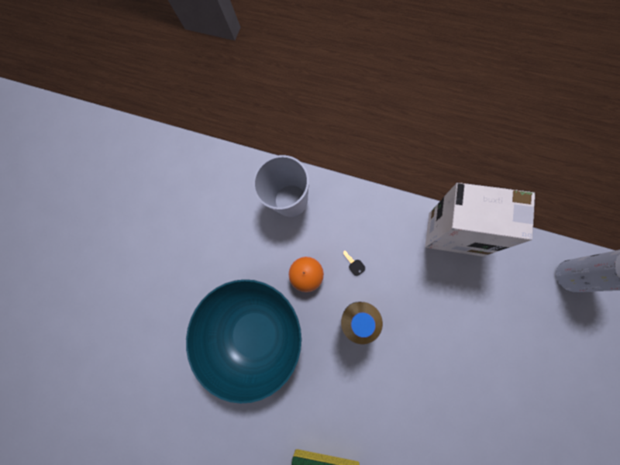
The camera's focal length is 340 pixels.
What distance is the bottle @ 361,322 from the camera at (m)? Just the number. 0.430
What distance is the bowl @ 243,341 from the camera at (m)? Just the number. 0.586
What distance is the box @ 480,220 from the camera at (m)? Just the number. 0.433
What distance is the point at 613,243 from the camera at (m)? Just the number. 1.253
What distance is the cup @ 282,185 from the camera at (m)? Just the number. 0.626
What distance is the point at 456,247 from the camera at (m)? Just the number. 0.543
